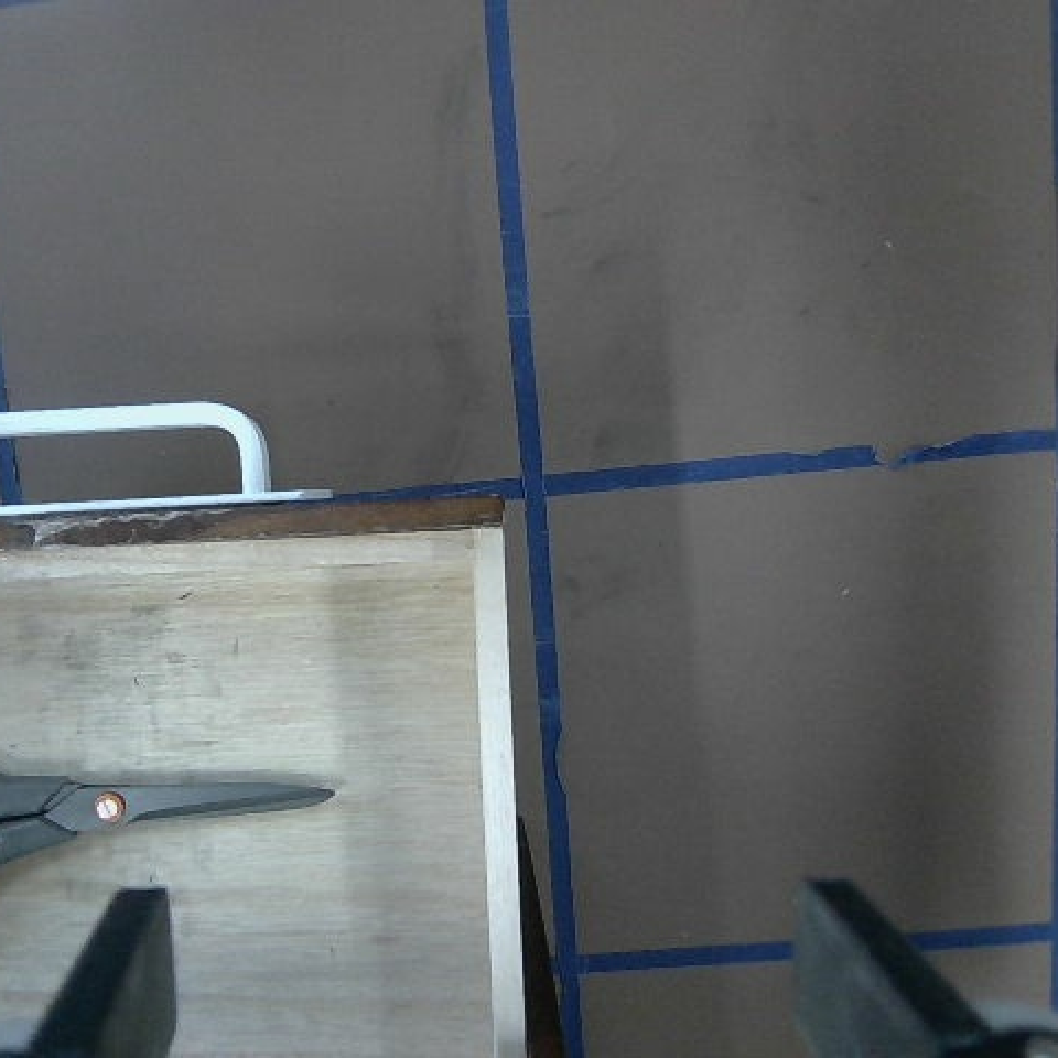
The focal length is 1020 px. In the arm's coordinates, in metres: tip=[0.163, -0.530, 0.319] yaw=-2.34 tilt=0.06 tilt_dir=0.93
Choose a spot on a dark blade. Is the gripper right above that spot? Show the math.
Dark blade: pixel (93, 805)
Going straight down, the gripper lands at: (468, 632)
Offset right in the picture ≈ -0.137 m
Offset up in the picture ≈ -0.061 m
Picture right, in the arm's axes = (cos(yaw), sin(yaw)) = (cos(-2.34), sin(-2.34)) = (-0.696, -0.718)
Picture up, in the arm's axes = (-sin(yaw), cos(yaw)) = (0.718, -0.696)
Move = offset right * picture right + offset up * picture up = -0.137 * (-0.696, -0.718) + (-0.061) * (0.718, -0.696) = (0.052, 0.141) m
New position = tip + move = (0.163, -0.530) + (0.052, 0.141) = (0.215, -0.389) m
Length of the move = sqrt(0.052^2 + 0.141^2) = 0.150 m
Lined up (within 0.02 m)? 0.150 >= 0.02, so no
